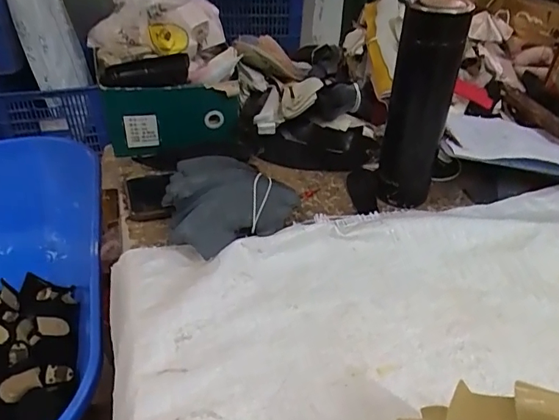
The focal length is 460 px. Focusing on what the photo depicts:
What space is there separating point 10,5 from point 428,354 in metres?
1.86

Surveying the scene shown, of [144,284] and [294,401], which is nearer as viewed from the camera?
[294,401]

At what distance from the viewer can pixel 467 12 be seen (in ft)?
1.47

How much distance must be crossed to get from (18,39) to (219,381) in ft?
5.75

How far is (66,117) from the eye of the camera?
1797mm

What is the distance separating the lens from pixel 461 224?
500mm

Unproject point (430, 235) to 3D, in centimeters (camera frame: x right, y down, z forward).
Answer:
(16.1, 2.7, 49.2)

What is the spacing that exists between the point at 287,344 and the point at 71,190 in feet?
1.93

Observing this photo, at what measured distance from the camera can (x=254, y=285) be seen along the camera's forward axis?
0.43 metres

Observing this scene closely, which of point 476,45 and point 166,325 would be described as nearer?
point 166,325

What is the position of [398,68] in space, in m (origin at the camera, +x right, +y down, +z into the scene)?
(0.131, -0.156, 0.507)

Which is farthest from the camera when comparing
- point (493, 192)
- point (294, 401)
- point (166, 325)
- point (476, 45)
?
point (476, 45)

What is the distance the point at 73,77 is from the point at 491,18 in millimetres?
1511

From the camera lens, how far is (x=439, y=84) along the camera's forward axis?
49.0 cm

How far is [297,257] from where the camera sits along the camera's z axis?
46.6 centimetres

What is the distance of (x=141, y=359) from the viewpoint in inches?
14.47

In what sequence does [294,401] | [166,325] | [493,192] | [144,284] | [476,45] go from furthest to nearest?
[476,45]
[493,192]
[144,284]
[166,325]
[294,401]

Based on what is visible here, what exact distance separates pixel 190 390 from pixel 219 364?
30 mm

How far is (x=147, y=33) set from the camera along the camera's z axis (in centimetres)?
73.7

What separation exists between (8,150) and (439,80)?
71.2 centimetres

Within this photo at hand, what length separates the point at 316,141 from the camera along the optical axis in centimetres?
66.2

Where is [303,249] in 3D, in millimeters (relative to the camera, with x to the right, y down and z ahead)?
(25, 40, 473)
